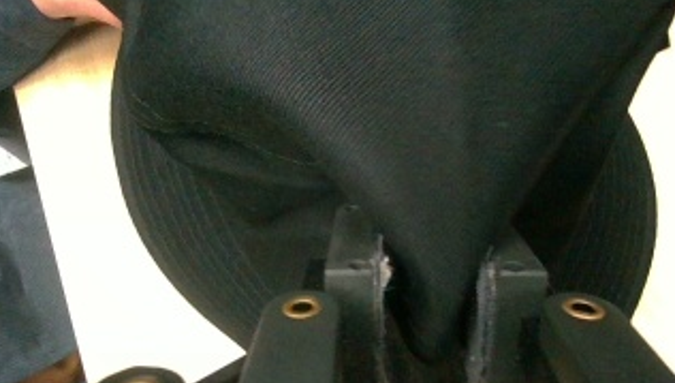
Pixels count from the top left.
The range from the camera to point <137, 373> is 6.1cm.
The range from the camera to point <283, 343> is 6.5cm.
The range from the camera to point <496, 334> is 7.7cm.
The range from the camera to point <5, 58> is 42.3cm.
